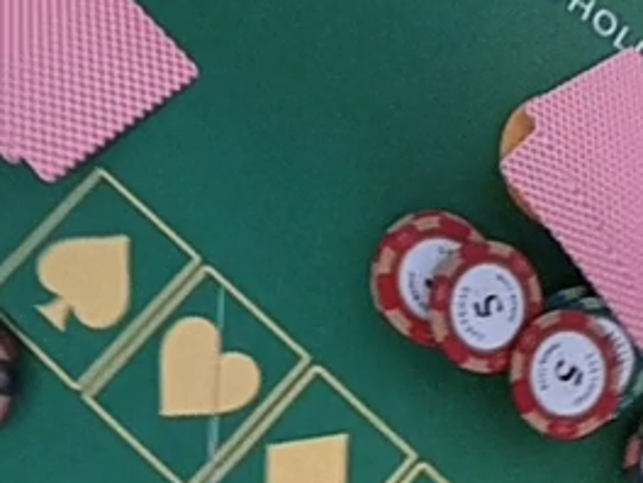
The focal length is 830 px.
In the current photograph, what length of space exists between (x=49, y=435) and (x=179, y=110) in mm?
109

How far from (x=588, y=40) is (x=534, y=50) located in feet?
0.08

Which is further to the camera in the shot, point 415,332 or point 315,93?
point 315,93

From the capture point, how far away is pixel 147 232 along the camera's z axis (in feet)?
0.82

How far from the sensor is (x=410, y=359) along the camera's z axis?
257 millimetres

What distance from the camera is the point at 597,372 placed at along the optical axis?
0.831ft

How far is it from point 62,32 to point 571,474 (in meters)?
0.22

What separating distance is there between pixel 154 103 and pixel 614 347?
16.7 cm

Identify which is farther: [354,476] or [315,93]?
[315,93]

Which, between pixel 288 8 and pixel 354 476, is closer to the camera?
pixel 354 476

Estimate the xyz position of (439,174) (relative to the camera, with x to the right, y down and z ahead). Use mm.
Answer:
(39, -22, 271)

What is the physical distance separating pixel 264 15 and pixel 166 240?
0.274ft

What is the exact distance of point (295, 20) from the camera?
10.76 inches

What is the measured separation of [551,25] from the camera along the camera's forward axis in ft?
0.95

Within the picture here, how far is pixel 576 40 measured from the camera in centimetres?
29.1

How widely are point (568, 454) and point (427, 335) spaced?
6.6cm

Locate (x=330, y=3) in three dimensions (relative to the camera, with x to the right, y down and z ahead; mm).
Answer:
(4, -81, 277)

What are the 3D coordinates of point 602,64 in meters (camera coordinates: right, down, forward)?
(0.104, -0.064, 0.288)

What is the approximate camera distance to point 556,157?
27.0 centimetres

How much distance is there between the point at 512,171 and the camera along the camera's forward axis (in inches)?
10.38

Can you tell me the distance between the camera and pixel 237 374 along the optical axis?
247 mm
